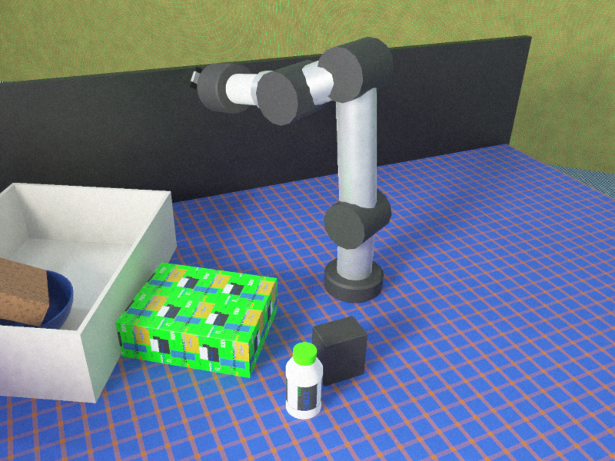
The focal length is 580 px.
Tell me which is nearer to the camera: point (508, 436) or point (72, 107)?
point (508, 436)

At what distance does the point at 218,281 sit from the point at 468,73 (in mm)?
903

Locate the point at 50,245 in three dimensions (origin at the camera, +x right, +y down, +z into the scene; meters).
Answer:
(-0.496, 0.029, 1.110)

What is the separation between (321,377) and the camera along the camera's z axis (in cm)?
74.6

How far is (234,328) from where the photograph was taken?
817mm

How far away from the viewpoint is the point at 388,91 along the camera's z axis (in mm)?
1376

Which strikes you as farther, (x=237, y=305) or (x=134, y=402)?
(x=237, y=305)

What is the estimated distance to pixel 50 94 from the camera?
1066 mm

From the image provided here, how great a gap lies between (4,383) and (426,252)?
2.448 feet

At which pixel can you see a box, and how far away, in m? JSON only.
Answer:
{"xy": [199, 319], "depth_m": 0.832}

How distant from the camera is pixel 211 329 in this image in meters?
0.813

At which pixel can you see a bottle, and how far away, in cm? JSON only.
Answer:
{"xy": [304, 382], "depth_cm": 72.9}

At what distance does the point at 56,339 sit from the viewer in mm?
725

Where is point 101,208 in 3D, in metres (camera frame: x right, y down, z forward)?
(-0.388, -0.041, 1.084)

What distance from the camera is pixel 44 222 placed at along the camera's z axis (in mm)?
1110

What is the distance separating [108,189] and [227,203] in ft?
0.944

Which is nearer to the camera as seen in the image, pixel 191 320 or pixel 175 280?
pixel 191 320

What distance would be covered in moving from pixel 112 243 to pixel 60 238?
0.104 m

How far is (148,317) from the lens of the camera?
2.733 feet
